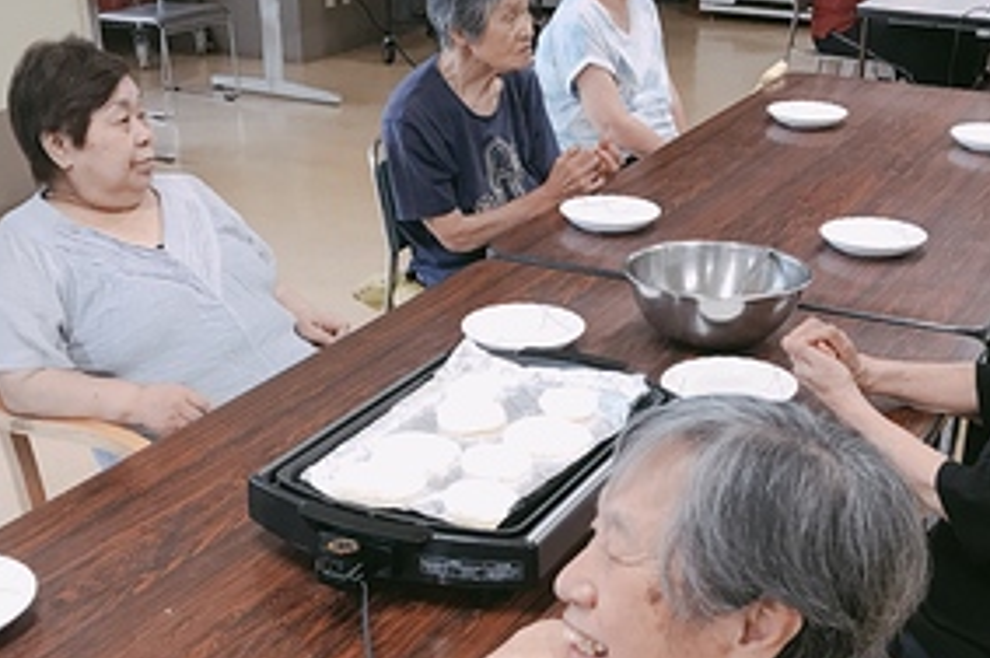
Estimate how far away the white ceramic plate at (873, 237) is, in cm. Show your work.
Edges: (820, 237), (928, 237)
Real span ≈ 18.8 cm
Span in the image = 928 - 820 = 108 px
Focal length ≈ 1420 px
Depth = focal length · real span / span in the image = 1420 · 18.8 / 108 = 247.2 cm
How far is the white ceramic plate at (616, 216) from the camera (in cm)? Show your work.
Edges: (560, 213), (661, 213)
Real span ≈ 18.4 cm
Span in the image = 661 - 560 = 101 px
Depth = focal length · real span / span in the image = 1420 · 18.4 / 101 = 258.7 cm
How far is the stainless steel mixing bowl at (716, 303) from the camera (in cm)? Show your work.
Edges: (623, 275), (811, 275)
Real span ≈ 28.3 cm
Span in the image = 811 - 623 = 188 px
Depth = focal length · real span / span in the image = 1420 · 28.3 / 188 = 213.8 cm
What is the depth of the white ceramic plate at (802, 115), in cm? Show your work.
Edges: (767, 113), (849, 113)
Real span ≈ 18.5 cm
Span in the image = 849 - 767 = 82 px
Depth = focal length · real span / span in the image = 1420 · 18.5 / 82 = 320.4 cm
